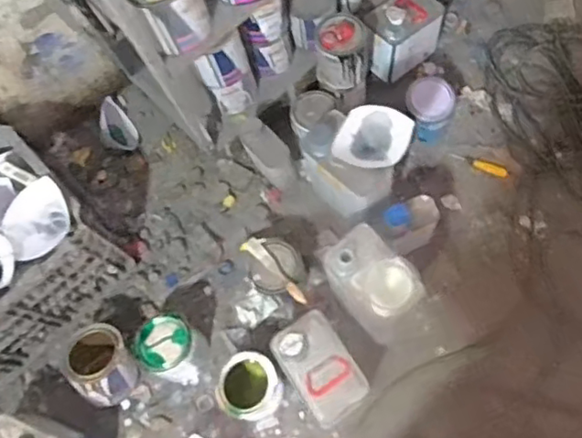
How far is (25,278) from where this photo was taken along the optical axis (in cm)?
108.9

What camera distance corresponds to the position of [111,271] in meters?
1.30

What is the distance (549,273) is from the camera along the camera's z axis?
4.164ft

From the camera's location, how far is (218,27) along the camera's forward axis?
1.00 m

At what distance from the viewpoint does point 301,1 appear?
120.6 cm

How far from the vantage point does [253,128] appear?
1217 millimetres

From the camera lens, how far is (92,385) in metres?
1.20

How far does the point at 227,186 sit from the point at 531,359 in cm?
74.4

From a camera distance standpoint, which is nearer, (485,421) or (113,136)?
(485,421)

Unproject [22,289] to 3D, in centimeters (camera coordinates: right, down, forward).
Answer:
(-44.8, 10.8, 110.1)

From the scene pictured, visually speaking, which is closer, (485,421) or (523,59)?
(485,421)

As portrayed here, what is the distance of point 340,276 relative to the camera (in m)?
1.06

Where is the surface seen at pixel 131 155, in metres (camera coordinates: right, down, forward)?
(-0.374, -0.160, 1.469)

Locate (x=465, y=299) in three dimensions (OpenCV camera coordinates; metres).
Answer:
(0.392, 0.173, 1.344)

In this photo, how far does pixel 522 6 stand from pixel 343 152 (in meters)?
0.81

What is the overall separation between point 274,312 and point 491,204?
0.53 m

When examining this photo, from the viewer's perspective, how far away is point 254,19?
3.756 ft

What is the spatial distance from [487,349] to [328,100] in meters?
0.61

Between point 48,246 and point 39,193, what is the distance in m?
0.10

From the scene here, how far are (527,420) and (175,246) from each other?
0.81 meters

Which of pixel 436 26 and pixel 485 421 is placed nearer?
pixel 485 421
